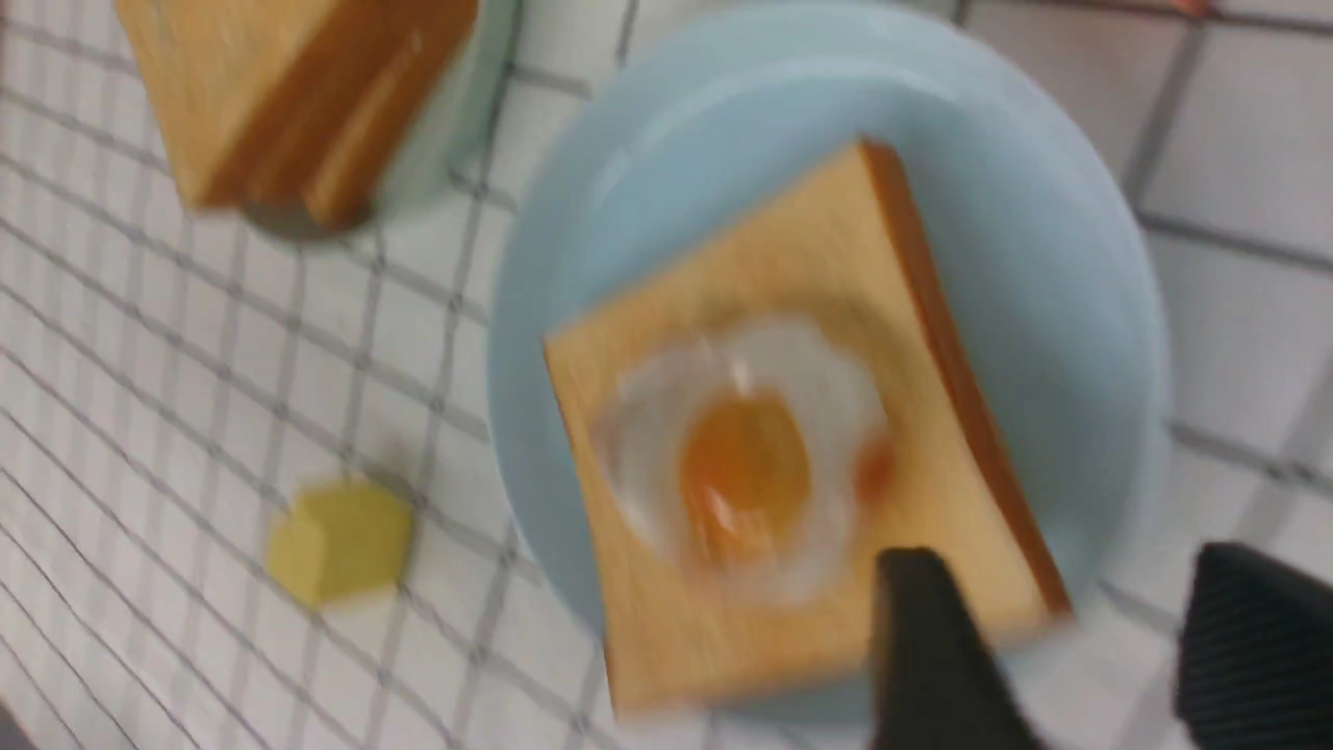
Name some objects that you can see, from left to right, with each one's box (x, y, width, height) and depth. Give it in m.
bread slice: [117, 0, 269, 207], 0.296 m
light green bowl: [242, 0, 279, 243], 0.299 m
bread slice: [247, 0, 192, 203], 0.301 m
yellow block: [266, 481, 147, 128], 0.346 m
bread slice: [303, 0, 175, 228], 0.324 m
light blue plate: [488, 3, 680, 629], 0.198 m
bread slice: [545, 143, 526, 572], 0.203 m

